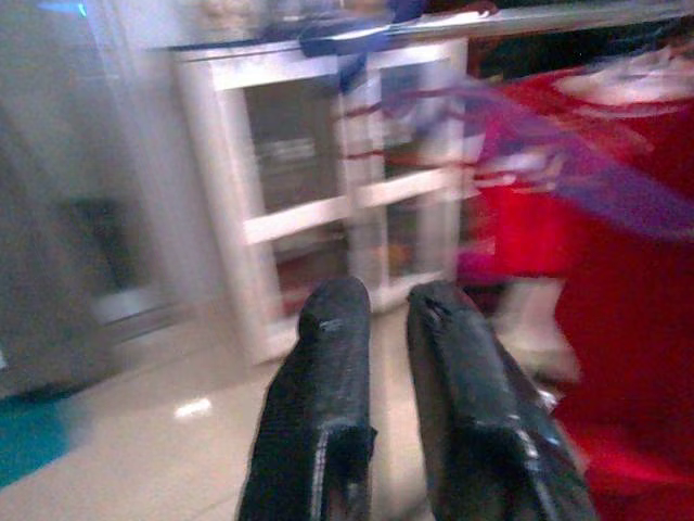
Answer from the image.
Tell me the distance between the camera and the spot at [9, 125]. In mm, please.
Answer:
Approx. 883 mm.
Along the viewing direction, how far away is the spot at [219, 49]? In mm, please.
Answer:
Approx. 884 mm.
Which of these is closer to the viewer: the spot at [463, 369] or the spot at [18, 117]?
Answer:
The spot at [463, 369].
How far is the spot at [26, 225] from where the picture was taken? In mm, please.
Answer:
Approx. 940 mm.
What's the distance to the spot at [262, 32] from the camera position? In mm, please.
Answer:
Approx. 1104 mm.
I want to know how far the spot at [268, 239] is from the camera. In mm, please.
Answer:
Approx. 1051 mm.
